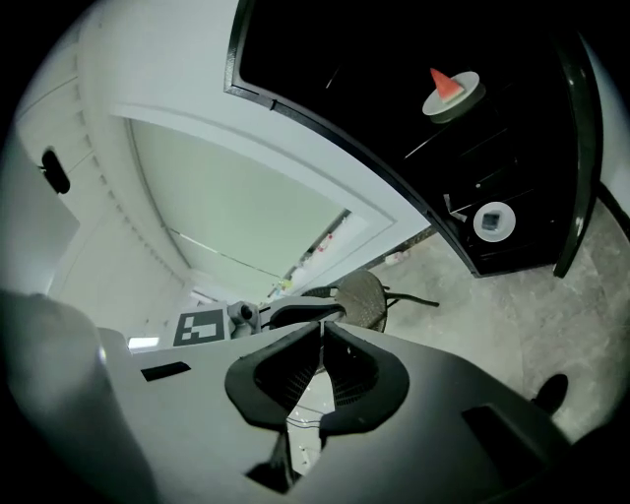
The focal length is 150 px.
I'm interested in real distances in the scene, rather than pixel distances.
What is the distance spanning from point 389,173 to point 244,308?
0.326 m

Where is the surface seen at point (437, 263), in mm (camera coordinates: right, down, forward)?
(654, 64, 723)

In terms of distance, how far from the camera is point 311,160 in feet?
1.968

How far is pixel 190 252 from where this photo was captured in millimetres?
2013

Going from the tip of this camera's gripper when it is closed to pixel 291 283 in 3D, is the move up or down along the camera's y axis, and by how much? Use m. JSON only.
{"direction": "down", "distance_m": 0.363}

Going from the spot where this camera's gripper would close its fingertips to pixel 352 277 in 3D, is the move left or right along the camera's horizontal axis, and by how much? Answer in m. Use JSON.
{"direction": "right", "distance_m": 0.161}

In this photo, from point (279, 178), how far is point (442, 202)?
84.4 cm

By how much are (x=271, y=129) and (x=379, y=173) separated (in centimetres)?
54.1

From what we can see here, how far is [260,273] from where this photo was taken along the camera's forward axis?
2055mm

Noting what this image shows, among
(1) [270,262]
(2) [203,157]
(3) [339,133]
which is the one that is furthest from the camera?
(1) [270,262]

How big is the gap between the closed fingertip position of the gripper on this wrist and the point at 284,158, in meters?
0.699

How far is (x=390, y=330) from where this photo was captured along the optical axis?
0.837m

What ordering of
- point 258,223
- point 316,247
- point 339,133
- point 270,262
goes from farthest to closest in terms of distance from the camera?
point 270,262
point 316,247
point 258,223
point 339,133

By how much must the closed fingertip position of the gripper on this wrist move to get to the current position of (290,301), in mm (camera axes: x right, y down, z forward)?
(-35, 12, 81)

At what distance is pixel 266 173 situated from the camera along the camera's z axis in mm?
812

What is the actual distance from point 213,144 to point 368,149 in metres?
0.974

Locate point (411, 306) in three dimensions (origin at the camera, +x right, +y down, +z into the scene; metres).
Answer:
(0.527, 0.323, 0.774)

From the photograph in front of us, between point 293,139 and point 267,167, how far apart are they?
326 mm

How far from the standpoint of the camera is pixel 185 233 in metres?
1.548

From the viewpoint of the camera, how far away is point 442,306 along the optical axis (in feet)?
1.996

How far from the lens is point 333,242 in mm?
1209

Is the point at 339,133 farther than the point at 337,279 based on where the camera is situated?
No

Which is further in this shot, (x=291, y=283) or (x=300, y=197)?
(x=291, y=283)

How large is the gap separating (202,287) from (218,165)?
3974 millimetres

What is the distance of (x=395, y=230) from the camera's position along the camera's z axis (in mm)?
849

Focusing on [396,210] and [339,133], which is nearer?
[339,133]

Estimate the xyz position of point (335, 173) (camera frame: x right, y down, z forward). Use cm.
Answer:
(5.6, -36.1, 63.5)
